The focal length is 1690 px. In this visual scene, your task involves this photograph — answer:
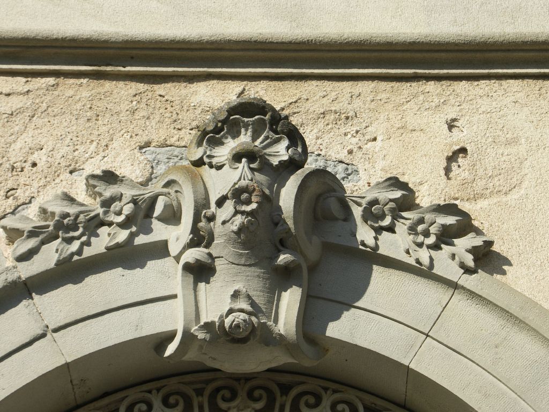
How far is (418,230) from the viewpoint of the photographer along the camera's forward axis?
231 inches

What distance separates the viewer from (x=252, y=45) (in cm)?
685

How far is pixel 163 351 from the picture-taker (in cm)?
570

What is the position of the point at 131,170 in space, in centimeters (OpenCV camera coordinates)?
(-53, -13, 630)

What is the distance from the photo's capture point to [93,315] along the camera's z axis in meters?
5.61

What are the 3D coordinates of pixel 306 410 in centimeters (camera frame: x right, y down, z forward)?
(11, 73, 602)

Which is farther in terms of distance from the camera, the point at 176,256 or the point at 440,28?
the point at 440,28

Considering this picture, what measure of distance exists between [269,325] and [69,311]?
683mm

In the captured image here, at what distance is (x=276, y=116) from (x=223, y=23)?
3.98 ft

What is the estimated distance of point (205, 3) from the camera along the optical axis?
7238 millimetres

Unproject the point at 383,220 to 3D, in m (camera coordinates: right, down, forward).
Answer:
(0.38, 0.05, 5.91)

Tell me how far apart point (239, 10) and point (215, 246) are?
1859 millimetres

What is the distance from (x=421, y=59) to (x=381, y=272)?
4.60ft

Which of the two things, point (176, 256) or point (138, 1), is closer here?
point (176, 256)

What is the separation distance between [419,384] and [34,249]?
1.38m

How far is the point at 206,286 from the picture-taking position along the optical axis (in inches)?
220

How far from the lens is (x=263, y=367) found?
18.7ft

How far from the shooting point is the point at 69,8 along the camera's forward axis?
713 centimetres

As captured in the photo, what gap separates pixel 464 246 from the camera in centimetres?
586

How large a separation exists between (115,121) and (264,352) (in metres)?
1.43

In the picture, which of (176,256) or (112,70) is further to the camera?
(112,70)
